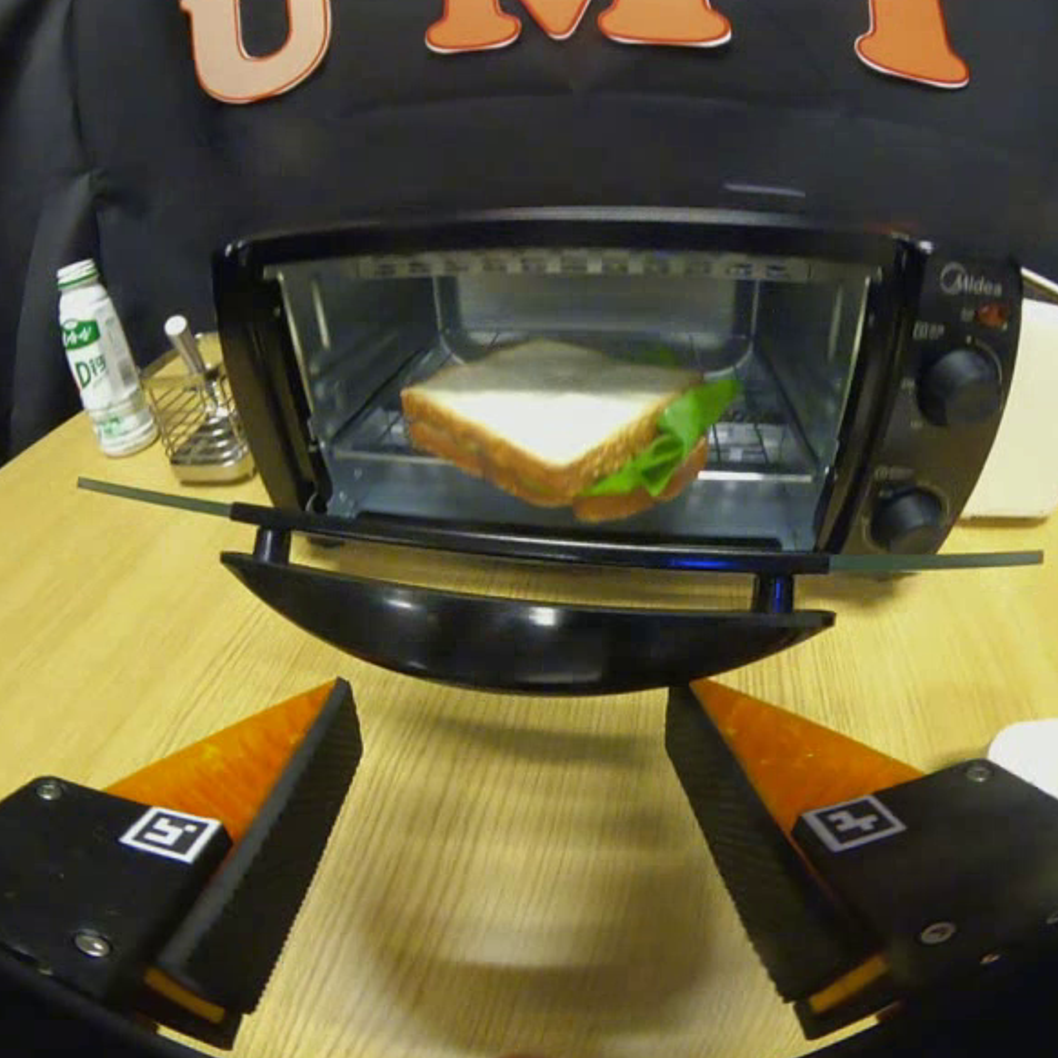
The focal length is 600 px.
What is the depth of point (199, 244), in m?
0.723
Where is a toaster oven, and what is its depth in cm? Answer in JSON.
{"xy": [844, 320], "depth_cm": 20.0}
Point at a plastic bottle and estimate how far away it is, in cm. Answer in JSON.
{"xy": [100, 357], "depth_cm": 38.7}
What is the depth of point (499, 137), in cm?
56.1
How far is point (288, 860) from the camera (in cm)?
7.7
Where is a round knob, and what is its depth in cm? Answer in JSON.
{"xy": [958, 384], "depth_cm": 16.1}
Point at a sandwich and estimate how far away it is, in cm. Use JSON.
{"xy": [578, 426], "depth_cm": 21.7}
